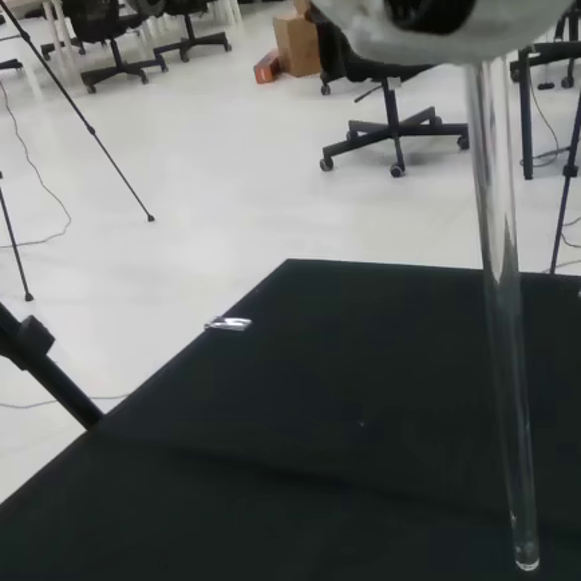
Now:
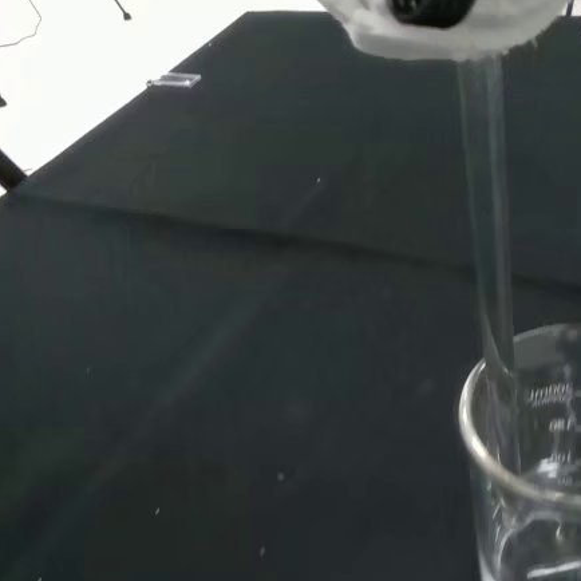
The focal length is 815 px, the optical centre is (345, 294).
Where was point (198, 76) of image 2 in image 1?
[250, 321]
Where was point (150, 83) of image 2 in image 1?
[207, 326]
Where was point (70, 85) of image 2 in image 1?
[95, 281]
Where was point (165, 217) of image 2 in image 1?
[229, 458]
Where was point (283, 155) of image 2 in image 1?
[328, 400]
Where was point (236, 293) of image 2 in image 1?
[297, 535]
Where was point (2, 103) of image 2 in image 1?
[29, 298]
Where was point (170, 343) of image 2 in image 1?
out of view
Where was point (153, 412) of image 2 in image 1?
out of view
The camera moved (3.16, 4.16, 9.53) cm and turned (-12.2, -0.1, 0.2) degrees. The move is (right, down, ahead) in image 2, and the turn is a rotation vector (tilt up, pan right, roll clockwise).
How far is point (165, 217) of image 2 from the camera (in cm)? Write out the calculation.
Same point in image 1: (229, 458)
Lens distortion: small
With the camera's turn undone = (229, 458) rotated by (12.2, 0.1, -0.2) degrees = (233, 283)
Parallax in x = 233 - 165 = 68 px
Pixels from centre = 233 - 345 = -112 px
Depth = (focal length * move right - pixels from centre * move ahead) / parallax = (815 * 3.16 - (-112) * 9.53) / 68 = (2575.4 - (-1067.36)) / 68 = 3642.76 / 68 = 53.6 cm
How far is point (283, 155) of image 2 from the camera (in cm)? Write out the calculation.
Same point in image 1: (328, 400)
Lens distortion: small
With the camera's turn undone = (328, 400) rotated by (12.2, 0.1, -0.2) degrees = (330, 226)
Parallax in y = 226 - 155 = 71 px
Pixels from centre = 226 - 294 = -68 px
Depth = (focal length * move down - pixels from centre * move ahead) / parallax = (815 * 4.16 - (-68) * 9.53) / 71 = (3390.4 - (-648.04)) / 71 = 4038.44 / 71 = 56.9 cm
